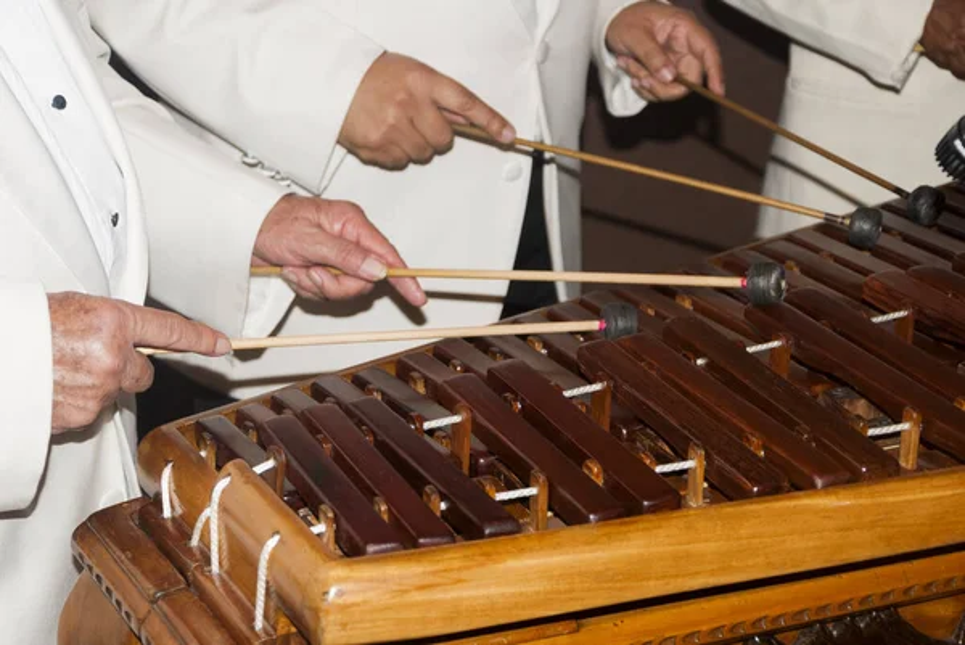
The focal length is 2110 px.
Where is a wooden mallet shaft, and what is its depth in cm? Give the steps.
Position in the image: (546, 277)
Endpoints: (251, 267), (743, 282)
Apparent size = sqrt((743 - 251)^2 + (282 - 267)^2) = 492 px
Physical size ≈ 41.8 cm
Depth = focal length * physical size / apparent size = 2110 * 41.8 / 492 = 179.3 cm
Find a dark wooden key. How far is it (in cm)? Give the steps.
Position in the image: (739, 415)
Endpoints: (626, 336), (843, 483)
Apparent size = sqrt((843 - 626)^2 + (483 - 336)^2) = 262 px
Physical size ≈ 19.9 cm
Depth = focal length * physical size / apparent size = 2110 * 19.9 / 262 = 160.3 cm
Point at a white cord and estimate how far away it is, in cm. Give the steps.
Position in the image: (262, 581)
Endpoints: (256, 631), (275, 533)
Apparent size = sqrt((275 - 256)^2 + (631 - 533)^2) = 100 px
Physical size ≈ 6.9 cm
Depth = focal length * physical size / apparent size = 2110 * 6.9 / 100 = 145.6 cm
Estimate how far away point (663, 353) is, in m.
1.692
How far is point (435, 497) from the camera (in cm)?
149.9
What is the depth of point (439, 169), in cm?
207.1
